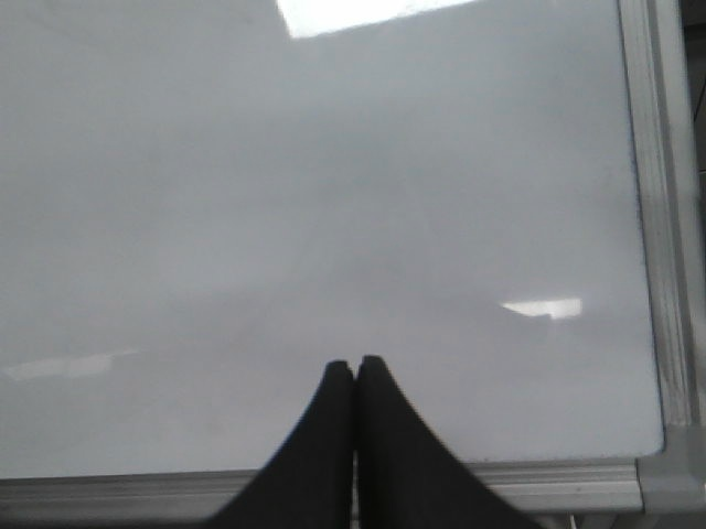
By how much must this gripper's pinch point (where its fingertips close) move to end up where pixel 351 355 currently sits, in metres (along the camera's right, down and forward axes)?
(-0.003, 0.010, 0.104)

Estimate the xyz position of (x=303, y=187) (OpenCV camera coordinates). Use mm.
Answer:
(-22, -27, 224)

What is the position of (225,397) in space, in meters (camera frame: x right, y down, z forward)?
(-0.056, 0.061, 0.229)

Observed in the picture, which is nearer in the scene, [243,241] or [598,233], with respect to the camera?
[598,233]

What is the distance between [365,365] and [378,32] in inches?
6.14

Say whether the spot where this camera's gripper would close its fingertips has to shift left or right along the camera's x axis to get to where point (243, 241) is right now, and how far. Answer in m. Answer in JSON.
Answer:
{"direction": "left", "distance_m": 0.049}

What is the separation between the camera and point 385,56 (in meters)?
0.22

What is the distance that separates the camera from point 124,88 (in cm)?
23.4

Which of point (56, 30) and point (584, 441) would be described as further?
point (56, 30)

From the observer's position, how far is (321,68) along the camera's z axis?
0.22 metres

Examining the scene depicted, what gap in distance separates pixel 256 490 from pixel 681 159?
196mm

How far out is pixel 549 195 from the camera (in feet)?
0.69

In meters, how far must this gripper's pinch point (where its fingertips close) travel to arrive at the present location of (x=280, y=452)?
0.04

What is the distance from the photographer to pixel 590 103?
207 millimetres

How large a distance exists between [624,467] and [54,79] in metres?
0.28

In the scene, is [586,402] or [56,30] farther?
[56,30]

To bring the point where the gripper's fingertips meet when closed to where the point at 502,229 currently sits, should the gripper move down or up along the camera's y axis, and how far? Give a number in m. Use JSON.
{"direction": "up", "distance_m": 0.041}

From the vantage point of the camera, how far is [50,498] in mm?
237

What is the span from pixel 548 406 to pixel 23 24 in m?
0.27

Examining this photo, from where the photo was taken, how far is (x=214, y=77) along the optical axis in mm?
228

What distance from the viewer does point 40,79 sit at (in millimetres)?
239

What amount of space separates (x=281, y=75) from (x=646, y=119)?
143mm

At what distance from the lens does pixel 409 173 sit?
0.714 ft

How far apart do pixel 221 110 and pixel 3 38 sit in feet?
0.35

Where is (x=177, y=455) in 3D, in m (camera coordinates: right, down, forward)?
(-0.076, 0.086, 0.231)
